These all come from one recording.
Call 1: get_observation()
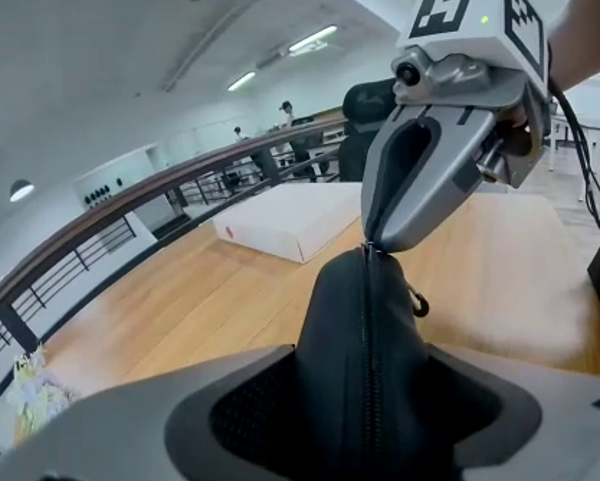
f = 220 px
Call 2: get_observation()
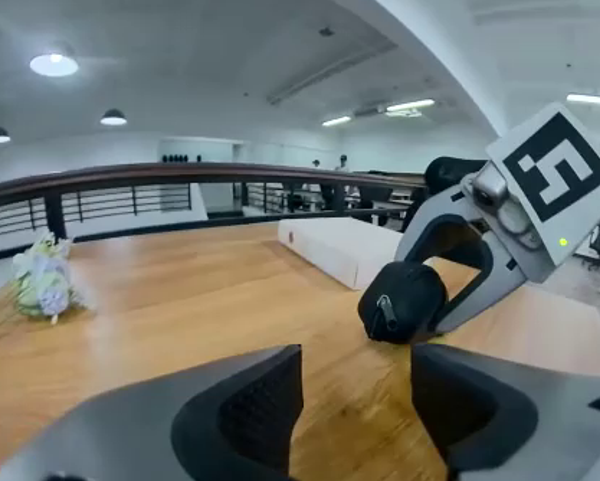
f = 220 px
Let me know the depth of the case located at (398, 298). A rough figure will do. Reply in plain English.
Looking through the camera, the case located at (398, 298) is about 15 cm away.
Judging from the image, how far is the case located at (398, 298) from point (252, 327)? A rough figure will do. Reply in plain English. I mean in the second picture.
The estimated distance from point (252, 327) to the case located at (398, 298) is 18 cm.
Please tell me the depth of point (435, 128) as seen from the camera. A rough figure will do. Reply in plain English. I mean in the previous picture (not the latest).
The camera's distance to point (435, 128) comes out to 11 cm.
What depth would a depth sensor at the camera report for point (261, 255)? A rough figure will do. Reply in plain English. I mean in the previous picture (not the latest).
Measured from the camera, point (261, 255) is 44 cm away.
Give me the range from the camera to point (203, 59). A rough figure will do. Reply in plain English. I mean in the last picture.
The z-distance from the camera to point (203, 59) is 332 cm.
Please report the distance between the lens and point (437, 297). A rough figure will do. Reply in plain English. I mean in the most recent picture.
Along the camera's viewing axis, point (437, 297) is 15 cm out.
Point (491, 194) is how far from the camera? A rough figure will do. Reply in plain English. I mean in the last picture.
In camera coordinates, point (491, 194) has a depth of 11 cm.
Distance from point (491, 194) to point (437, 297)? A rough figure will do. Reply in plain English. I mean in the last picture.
The Euclidean distance from point (437, 297) to point (491, 194) measures 10 cm.
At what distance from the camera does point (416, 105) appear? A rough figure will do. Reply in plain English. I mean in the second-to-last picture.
As far as I can tell, point (416, 105) is 13 cm from the camera.
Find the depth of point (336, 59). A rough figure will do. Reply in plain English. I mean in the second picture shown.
The depth of point (336, 59) is 315 cm.
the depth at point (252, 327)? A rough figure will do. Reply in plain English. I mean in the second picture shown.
The image puts point (252, 327) at a depth of 26 cm.
